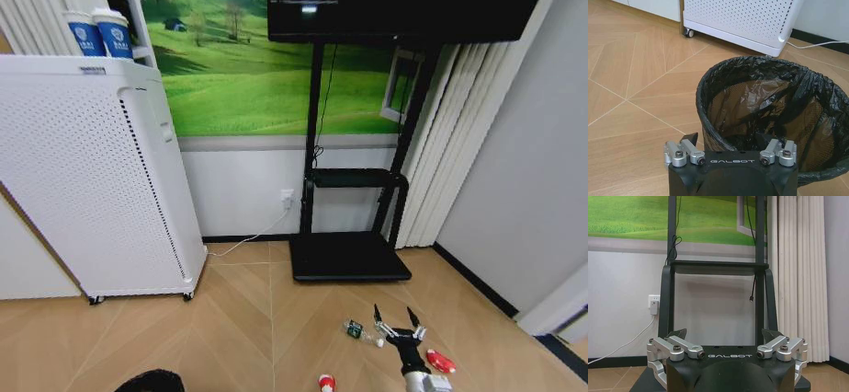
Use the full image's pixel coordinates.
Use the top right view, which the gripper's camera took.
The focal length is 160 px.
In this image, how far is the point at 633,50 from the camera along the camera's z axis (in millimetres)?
770

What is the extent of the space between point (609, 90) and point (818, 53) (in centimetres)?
109.4

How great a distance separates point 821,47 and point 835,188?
92.0 centimetres

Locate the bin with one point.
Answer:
(755, 110)

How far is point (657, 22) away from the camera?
1.02 metres

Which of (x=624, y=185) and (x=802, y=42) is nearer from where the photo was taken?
(x=624, y=185)

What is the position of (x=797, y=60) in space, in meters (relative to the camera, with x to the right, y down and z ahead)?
(0.432, -0.220, 0.879)

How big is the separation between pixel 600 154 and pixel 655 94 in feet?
0.81

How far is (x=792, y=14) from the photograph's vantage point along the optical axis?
2.127 ft

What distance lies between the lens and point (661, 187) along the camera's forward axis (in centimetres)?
37.3

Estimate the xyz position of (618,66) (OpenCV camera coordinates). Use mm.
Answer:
(-424, -145, 674)

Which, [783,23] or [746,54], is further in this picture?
[746,54]

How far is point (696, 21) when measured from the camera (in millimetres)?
862

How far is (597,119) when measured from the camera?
0.48 metres

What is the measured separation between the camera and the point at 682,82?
645 millimetres

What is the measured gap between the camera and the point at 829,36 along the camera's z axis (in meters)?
1.02

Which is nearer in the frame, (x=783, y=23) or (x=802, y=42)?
(x=783, y=23)

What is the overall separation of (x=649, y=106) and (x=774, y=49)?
59.7cm
